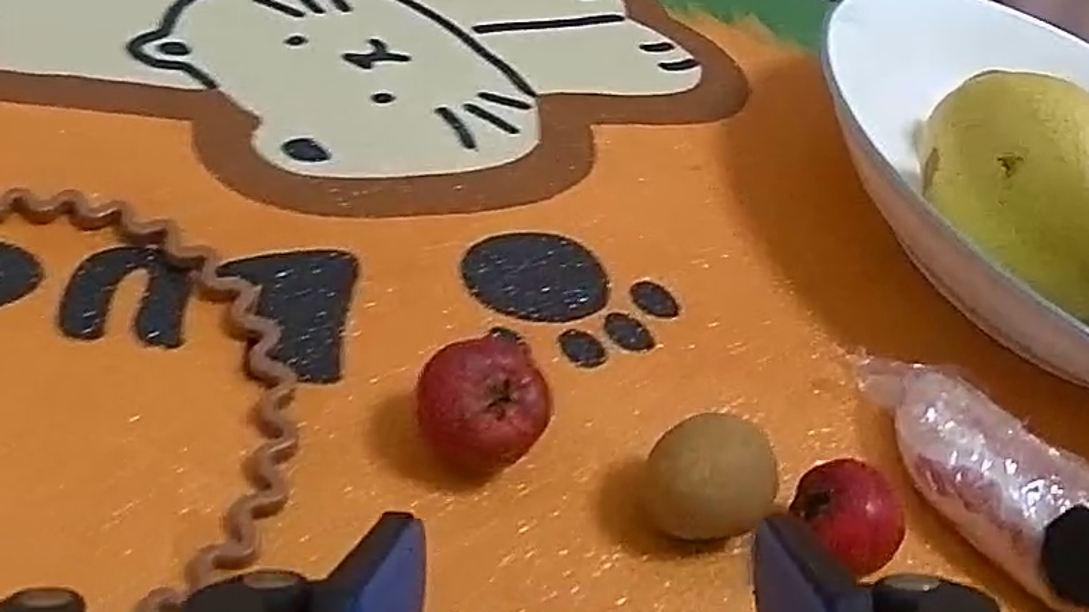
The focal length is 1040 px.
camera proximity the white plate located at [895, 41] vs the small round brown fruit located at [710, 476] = small round brown fruit
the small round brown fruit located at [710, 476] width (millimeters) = 27
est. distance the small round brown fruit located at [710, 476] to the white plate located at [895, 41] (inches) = 8
